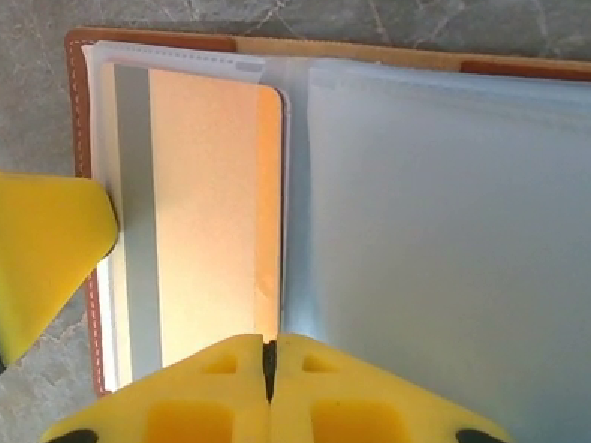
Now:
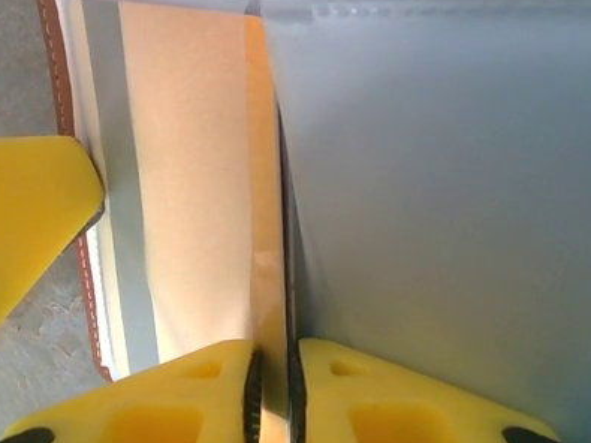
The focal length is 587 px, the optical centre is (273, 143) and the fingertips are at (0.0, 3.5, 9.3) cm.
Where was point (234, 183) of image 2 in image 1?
[246, 219]
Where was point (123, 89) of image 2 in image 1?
[146, 140]
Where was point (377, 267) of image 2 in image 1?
[363, 286]
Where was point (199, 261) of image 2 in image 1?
[209, 285]
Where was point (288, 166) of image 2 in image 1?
[289, 204]
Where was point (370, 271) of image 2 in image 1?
[357, 290]
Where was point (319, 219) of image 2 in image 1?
[318, 248]
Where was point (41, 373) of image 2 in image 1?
[17, 405]
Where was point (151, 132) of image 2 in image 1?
[174, 176]
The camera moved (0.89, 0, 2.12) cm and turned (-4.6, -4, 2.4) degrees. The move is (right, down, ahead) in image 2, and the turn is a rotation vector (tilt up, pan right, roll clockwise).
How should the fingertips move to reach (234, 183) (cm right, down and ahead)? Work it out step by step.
In image 1: (246, 219)
Lens distortion: small
Corrected for the turn = (246, 219) rotated by (4.6, 4, -2.4) degrees = (289, 172)
Shift in x = 289 - 234 = 55 px
Pixels from centre = 289 - 273 = 16 px
Depth = (focal length · move right - pixels from centre · move ahead) / shift = (587 · 0.89 - 16 · 2.12) / 55 = (522.43 - 33.92) / 55 = 488.51 / 55 = 8.9 cm
Right of the camera = (x - centre x) · depth / focal length = (234 - 273) · 8.9 / 587 = -0.6 cm
Down from the camera = (y - centre y) · depth / focal length = (183 - 143) · 8.9 / 587 = 0.6 cm
From the fingertips = (right, down, depth) - fingertips = (-0.6, 0.6, 8.9) - (0.0, 3.5, 9.3) = (-0.6, -2.9, -0.4) cm
Between the fingers? no
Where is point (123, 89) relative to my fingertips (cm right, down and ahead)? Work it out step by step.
In image 1: (146, 140)
Lens distortion: small
Corrected for the turn = (146, 140) rotated by (4.6, 4, -2.4) degrees = (187, 98)
Shift in x = 187 - 123 = 64 px
Pixels from centre = 187 - 273 = -86 px
Depth = (focal length · move right - pixels from centre · move ahead) / shift = (587 · 0.89 - (-86) · 2.12) / 64 = (522.43 - (-182.32)) / 64 = 704.75 / 64 = 11.0 cm
Right of the camera = (x - centre x) · depth / focal length = (123 - 273) · 11.0 / 587 = -2.8 cm
Down from the camera = (y - centre y) · depth / focal length = (89 - 143) · 11.0 / 587 = -1.0 cm
From the fingertips = (right, down, depth) - fingertips = (-2.8, -1.0, 11.0) - (0.0, 3.5, 9.3) = (-2.8, -4.5, 1.7) cm
Between the fingers? no
